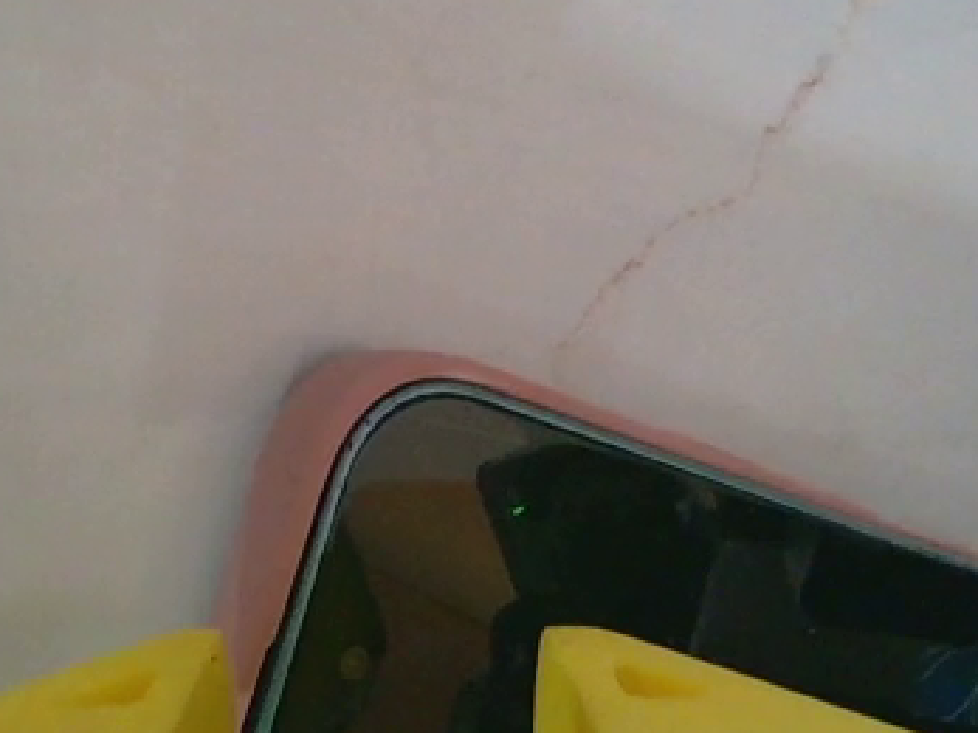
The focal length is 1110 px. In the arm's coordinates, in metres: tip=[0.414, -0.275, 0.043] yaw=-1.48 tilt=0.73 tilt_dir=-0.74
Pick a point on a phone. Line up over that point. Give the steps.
Phone: at (449, 511)
Going straight down, the gripper lands at: (311, 647)
Error right in the picture: about 0.015 m
Error up in the picture: about 0.012 m
Picture right, in the arm's axes = (cos(yaw), sin(yaw)) = (cos(-1.48), sin(-1.48)) = (0.091, -0.996)
Picture up, in the arm's axes = (-sin(yaw), cos(yaw)) = (0.996, 0.091)
Move = error right * picture right + error up * picture up = 0.015 * (0.091, -0.996) + 0.012 * (0.996, 0.091) = (0.013, -0.014) m
Target = tip + move = (0.414, -0.275) + (0.013, -0.014) = (0.427, -0.289) m
Length of the move = sqrt(0.013^2 + (-0.014)^2) = 0.019 m
Lined up before the move (within 0.02 m)? 0.019 < 0.02, so yes
